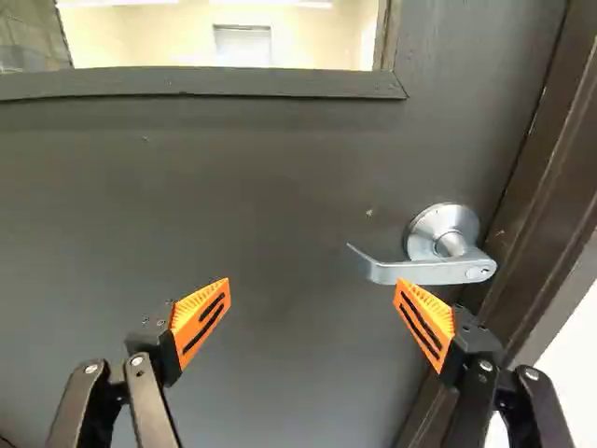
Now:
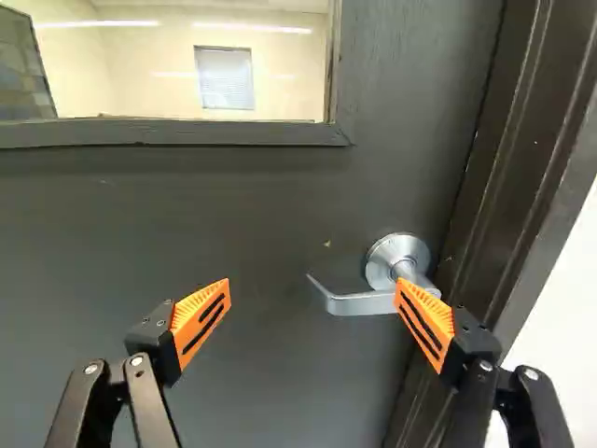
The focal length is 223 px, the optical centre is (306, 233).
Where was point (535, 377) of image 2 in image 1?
on the gripper
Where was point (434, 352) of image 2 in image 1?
on the gripper
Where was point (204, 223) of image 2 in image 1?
[242, 185]
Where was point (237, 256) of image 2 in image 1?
[274, 222]
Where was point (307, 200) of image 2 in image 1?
[352, 162]
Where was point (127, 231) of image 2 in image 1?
[164, 192]
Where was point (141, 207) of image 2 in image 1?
[178, 165]
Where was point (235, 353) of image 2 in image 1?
[265, 323]
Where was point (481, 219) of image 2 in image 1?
[546, 187]
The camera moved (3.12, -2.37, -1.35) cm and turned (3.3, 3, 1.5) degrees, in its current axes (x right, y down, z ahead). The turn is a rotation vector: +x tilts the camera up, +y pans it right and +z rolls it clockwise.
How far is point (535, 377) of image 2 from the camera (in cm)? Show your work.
Same point in image 1: it moves with the camera, so can't triangulate
Depth by eye: about 9.5 cm
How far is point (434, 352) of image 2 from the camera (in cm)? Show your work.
Same point in image 1: it moves with the camera, so can't triangulate
Depth by eye: about 12.8 cm
